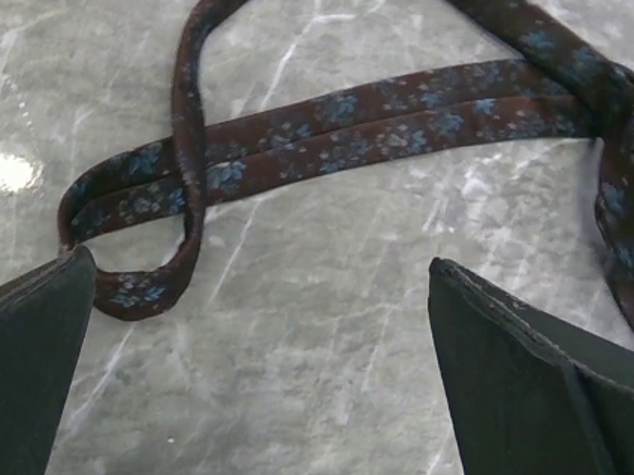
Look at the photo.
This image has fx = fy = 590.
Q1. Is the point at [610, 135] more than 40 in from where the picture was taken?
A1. no

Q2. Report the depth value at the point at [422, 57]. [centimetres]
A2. 37.5 cm

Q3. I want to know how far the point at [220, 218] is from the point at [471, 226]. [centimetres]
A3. 17.2 cm

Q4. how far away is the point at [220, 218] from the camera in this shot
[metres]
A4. 0.303 m

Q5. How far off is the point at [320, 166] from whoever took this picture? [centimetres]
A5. 33.0 cm

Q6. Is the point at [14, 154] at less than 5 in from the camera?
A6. no

